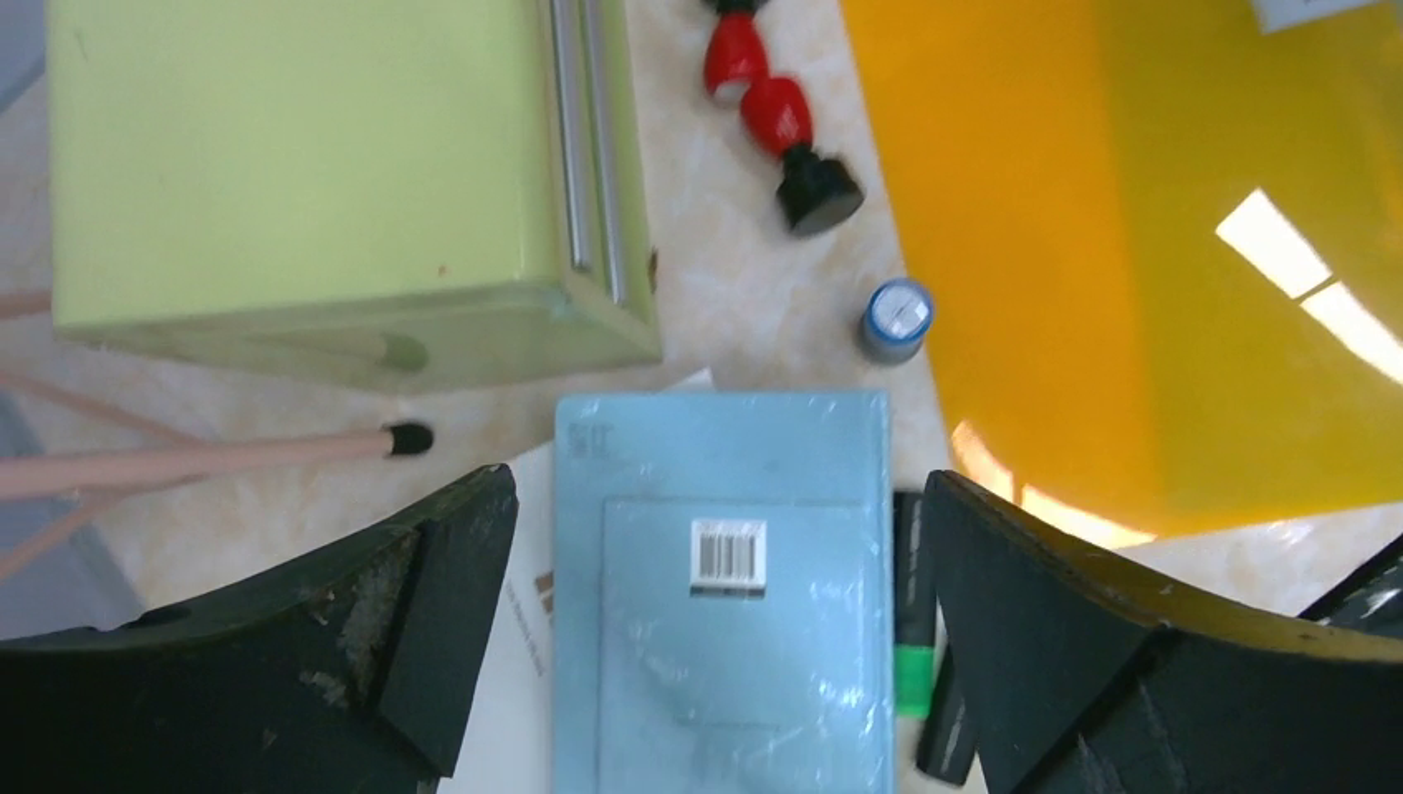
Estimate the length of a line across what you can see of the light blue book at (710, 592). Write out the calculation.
True size ≈ 14.6 cm
Edge pixels: (556, 592), (890, 592)
Size in pixels = 890 - 556 = 334 px
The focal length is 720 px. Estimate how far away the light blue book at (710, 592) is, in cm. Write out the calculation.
Distance from the camera = focal length * true size / size in pixels = 720 * 14.6 / 334 = 31.5 cm
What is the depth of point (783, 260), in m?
0.376
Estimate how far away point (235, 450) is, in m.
0.302
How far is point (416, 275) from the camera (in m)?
0.203
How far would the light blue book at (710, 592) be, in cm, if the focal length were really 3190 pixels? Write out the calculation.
Distance from the camera = focal length * true size / size in pixels = 3190 * 14.6 / 334 = 139.4 cm
